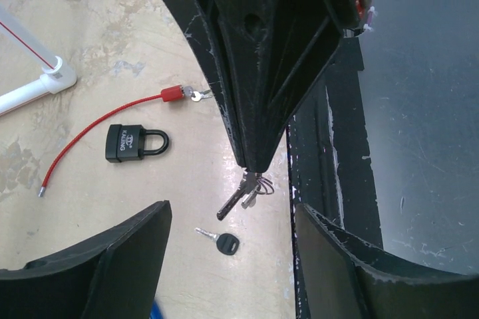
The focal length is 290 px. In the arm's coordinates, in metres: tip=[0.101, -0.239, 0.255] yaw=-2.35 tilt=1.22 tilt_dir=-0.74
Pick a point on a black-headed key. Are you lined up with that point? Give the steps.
Black-headed key: at (227, 243)
Spot straight below the gripper: (259, 248)
Gap right in the picture ~ -0.041 m
Gap up in the picture ~ 0.006 m
Picture right, in the arm's axes = (cos(yaw), sin(yaw)) = (cos(-2.35), sin(-2.35)) = (-0.703, -0.711)
Picture up, in the arm's axes = (-sin(yaw), cos(yaw)) = (0.711, -0.703)
Move = gap right * picture right + gap up * picture up = -0.041 * (-0.703, -0.711) + 0.006 * (0.711, -0.703) = (0.033, 0.025) m
New position = tip + move = (0.101, -0.239) + (0.033, 0.025) = (0.134, -0.214) m
Distance to move = sqrt(0.033**2 + 0.025**2) = 0.041 m
Lined up (within 0.02 m)? 0.041 >= 0.02, so no
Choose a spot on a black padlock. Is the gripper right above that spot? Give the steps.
Black padlock: at (127, 144)
Spot straight below the gripper: (259, 248)
Gap right in the picture ~ -0.186 m
Gap up in the picture ~ 0.143 m
Picture right, in the arm's axes = (cos(yaw), sin(yaw)) = (cos(-2.35), sin(-2.35)) = (-0.703, -0.711)
Picture up, in the arm's axes = (-sin(yaw), cos(yaw)) = (0.711, -0.703)
Move = gap right * picture right + gap up * picture up = -0.186 * (-0.703, -0.711) + 0.143 * (0.711, -0.703) = (0.232, 0.032) m
New position = tip + move = (0.101, -0.239) + (0.232, 0.032) = (0.333, -0.207) m
Distance to move = sqrt(0.232**2 + 0.032**2) = 0.234 m
Lined up (within 0.02 m)? 0.234 >= 0.02, so no
